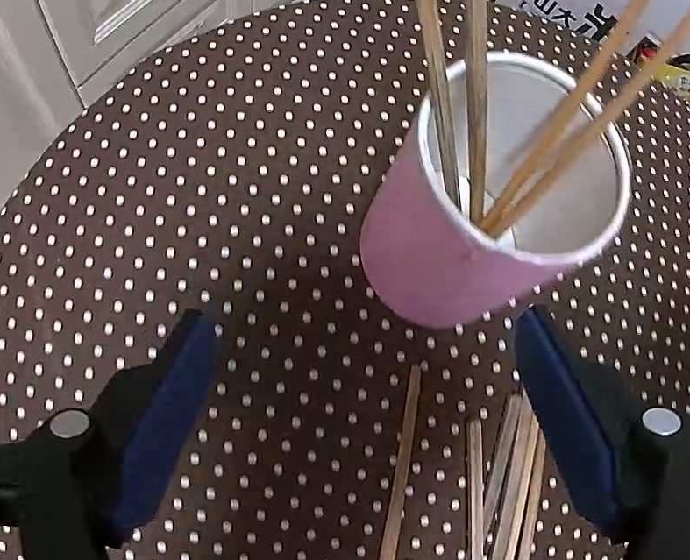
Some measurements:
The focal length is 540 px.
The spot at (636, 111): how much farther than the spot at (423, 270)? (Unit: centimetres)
Roughly 11.2 centimeters farther from the camera.

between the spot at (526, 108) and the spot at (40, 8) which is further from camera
The spot at (40, 8), by depth.

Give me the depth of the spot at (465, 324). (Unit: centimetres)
It's 25.5 centimeters away.

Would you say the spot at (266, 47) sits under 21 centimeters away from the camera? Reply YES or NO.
NO

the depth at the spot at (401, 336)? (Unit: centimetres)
24.9 centimeters from the camera.

